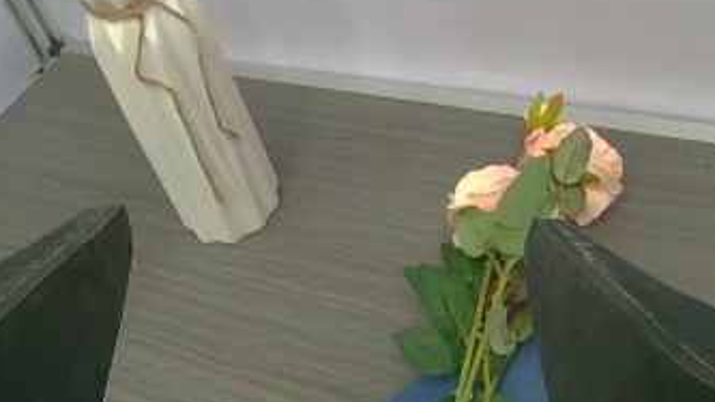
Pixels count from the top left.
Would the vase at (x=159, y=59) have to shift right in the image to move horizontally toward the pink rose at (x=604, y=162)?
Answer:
yes
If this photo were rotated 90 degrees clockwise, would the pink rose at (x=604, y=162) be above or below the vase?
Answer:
below
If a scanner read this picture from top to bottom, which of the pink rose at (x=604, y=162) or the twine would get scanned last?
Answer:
the pink rose
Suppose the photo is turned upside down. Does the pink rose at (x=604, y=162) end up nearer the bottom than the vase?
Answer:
no
